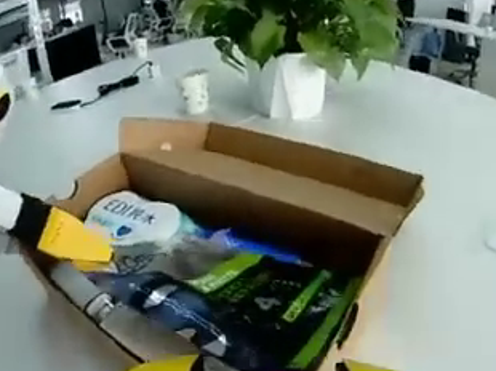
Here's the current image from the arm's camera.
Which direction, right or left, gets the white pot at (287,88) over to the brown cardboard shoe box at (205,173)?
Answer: left
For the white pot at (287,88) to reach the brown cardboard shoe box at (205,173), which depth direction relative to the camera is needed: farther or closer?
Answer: closer
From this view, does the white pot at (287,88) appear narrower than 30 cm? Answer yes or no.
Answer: yes
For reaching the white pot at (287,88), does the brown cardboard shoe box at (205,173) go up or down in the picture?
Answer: up
